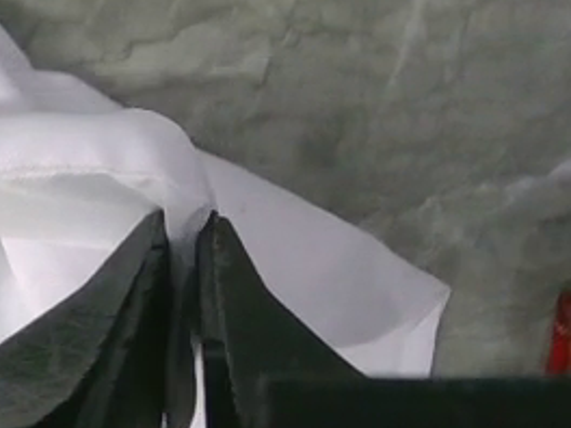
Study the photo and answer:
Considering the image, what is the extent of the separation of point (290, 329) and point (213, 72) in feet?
0.297

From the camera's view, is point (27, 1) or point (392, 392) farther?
point (27, 1)

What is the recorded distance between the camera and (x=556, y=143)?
0.619ft

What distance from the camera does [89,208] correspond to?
0.164 meters

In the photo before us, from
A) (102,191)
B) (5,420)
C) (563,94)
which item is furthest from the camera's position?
(563,94)

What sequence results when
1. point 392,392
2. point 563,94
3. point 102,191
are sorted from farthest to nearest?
point 563,94 > point 102,191 > point 392,392

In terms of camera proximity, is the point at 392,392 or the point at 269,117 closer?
the point at 392,392

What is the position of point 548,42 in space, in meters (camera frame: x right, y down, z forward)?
(0.055, -0.036, 0.179)

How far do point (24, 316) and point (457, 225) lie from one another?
9.7 centimetres

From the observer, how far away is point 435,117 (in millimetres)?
183

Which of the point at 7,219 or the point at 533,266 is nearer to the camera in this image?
the point at 7,219

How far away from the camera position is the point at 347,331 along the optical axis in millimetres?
189

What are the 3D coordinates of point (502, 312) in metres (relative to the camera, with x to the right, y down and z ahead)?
(0.050, 0.022, 0.204)

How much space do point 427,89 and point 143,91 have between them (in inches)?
2.34

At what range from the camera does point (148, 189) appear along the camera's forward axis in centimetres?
15.5

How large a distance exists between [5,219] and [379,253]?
0.267 ft

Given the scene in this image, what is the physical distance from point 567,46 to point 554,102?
0.040ft

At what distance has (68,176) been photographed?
158mm

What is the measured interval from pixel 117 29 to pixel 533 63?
87mm

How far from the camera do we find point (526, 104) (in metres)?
0.184

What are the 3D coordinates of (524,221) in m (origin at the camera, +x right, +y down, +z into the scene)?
(0.053, 0.001, 0.196)

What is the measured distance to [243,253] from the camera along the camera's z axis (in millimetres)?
123

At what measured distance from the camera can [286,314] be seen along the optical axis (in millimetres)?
100
